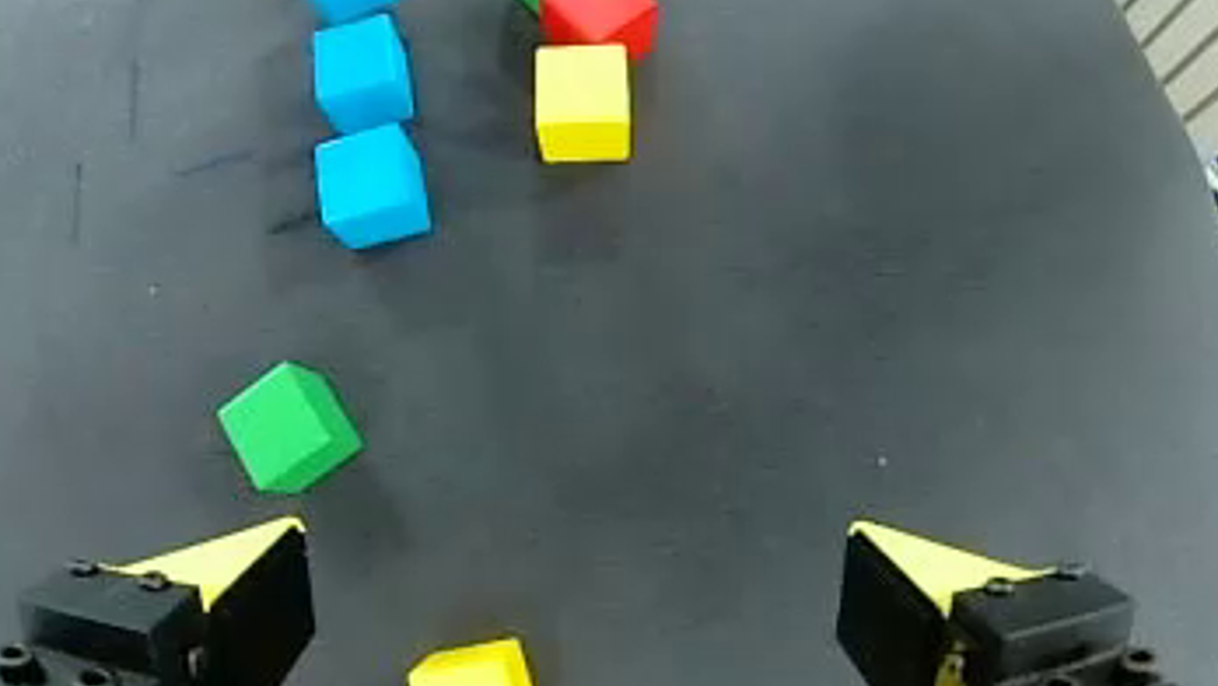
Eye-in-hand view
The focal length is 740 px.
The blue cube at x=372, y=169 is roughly thirty-five millimetres across.
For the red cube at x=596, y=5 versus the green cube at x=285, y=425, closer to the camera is the green cube.
